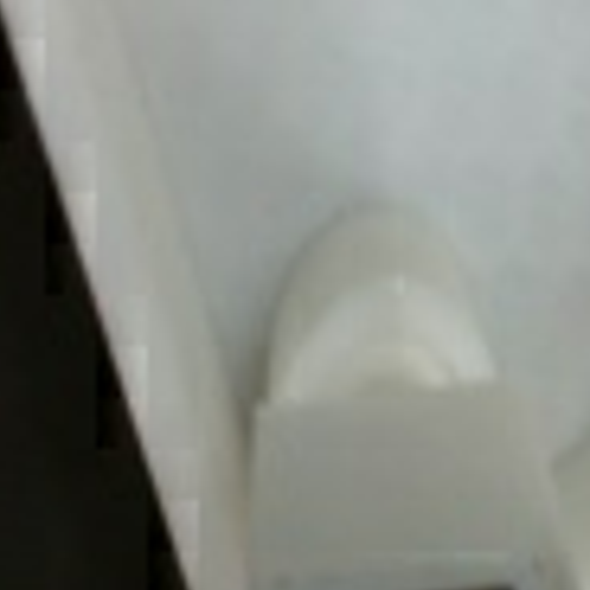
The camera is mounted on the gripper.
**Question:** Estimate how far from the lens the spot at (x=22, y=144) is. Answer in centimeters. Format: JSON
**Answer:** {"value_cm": 15.2}

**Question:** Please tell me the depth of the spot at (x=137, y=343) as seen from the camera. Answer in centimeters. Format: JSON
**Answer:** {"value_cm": 12.7}

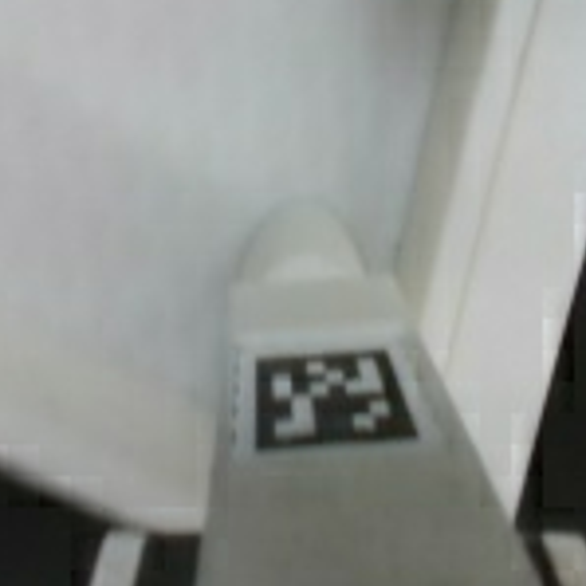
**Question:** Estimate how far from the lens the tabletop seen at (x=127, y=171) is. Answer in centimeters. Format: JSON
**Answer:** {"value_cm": 14.3}

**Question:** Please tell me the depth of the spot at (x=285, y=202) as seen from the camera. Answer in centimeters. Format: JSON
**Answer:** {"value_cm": 14.6}

